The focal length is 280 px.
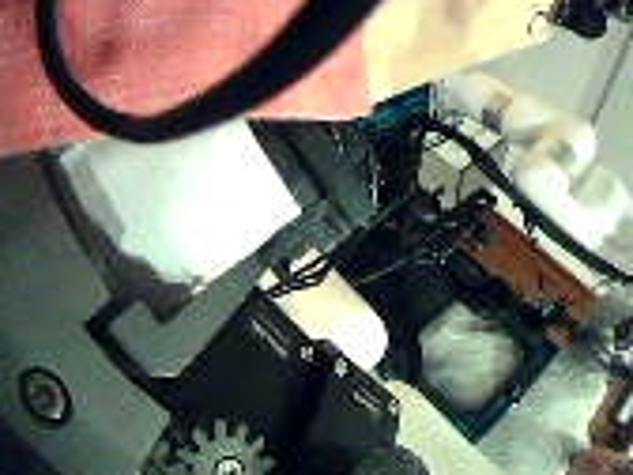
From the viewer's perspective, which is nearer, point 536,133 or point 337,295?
point 337,295

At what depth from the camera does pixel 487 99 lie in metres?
0.398

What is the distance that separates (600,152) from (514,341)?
968mm

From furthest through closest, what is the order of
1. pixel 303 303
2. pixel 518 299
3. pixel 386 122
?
pixel 518 299, pixel 386 122, pixel 303 303

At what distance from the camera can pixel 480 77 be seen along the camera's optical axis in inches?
16.17

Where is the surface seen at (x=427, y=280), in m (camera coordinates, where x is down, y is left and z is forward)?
(0.136, -0.307, 0.796)

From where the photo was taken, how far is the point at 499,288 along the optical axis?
679 millimetres

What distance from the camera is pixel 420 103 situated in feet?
1.644

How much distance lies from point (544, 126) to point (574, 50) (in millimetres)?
886

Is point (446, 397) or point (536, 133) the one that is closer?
point (536, 133)

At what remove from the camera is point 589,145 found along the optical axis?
30.4 cm

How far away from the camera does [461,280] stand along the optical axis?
2.447ft

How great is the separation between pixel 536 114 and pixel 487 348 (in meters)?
0.584

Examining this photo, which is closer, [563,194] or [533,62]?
[563,194]

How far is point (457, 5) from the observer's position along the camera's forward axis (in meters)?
0.298

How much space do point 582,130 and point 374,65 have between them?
0.354 metres

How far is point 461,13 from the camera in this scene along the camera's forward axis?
313 mm

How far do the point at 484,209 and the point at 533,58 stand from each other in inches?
44.16

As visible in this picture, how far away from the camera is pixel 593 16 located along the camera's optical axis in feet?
0.416

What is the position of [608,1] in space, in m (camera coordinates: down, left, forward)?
(-0.201, -0.265, 0.105)

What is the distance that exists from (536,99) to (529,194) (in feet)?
0.591

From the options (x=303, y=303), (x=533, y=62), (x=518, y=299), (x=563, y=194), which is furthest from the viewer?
(x=533, y=62)

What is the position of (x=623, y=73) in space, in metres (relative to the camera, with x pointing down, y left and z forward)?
(-0.519, -1.113, 0.517)
